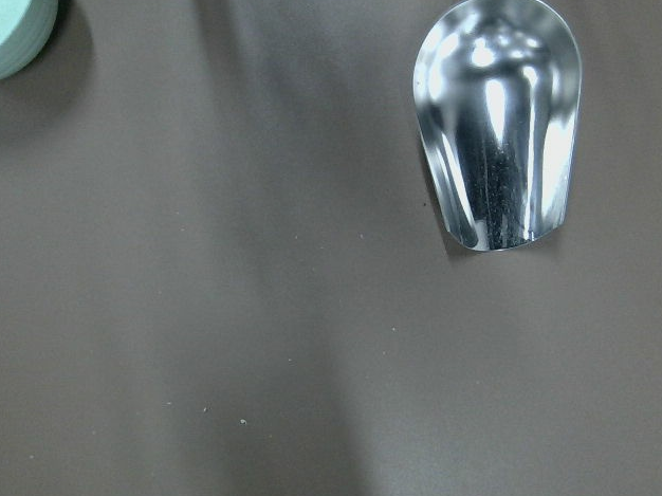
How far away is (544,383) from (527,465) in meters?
0.051

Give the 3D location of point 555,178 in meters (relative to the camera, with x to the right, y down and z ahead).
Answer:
(0.131, -0.041, 0.286)

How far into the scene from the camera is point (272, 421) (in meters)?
0.315

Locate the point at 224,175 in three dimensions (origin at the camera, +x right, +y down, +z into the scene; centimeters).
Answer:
(-7.2, -4.9, 33.0)

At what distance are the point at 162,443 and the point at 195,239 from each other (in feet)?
0.444

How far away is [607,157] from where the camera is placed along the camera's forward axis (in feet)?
1.013

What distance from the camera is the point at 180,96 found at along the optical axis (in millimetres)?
337

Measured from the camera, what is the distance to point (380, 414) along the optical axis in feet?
1.015

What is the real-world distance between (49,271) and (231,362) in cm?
14.1

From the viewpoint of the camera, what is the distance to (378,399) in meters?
0.310

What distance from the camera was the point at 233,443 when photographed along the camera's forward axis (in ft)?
1.037

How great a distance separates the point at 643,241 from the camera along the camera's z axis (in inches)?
11.93

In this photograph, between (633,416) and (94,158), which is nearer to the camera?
(633,416)

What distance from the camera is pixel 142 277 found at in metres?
0.329

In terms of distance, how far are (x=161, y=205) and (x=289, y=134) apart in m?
0.099

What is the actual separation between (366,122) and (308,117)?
1.54 inches

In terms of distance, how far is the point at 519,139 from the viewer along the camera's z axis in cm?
28.5

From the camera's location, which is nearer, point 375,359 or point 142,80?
point 375,359

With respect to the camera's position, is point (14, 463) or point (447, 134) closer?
point (447, 134)

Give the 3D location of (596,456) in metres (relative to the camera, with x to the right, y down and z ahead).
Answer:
(0.162, 0.127, 0.296)

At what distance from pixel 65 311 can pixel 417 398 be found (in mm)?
242
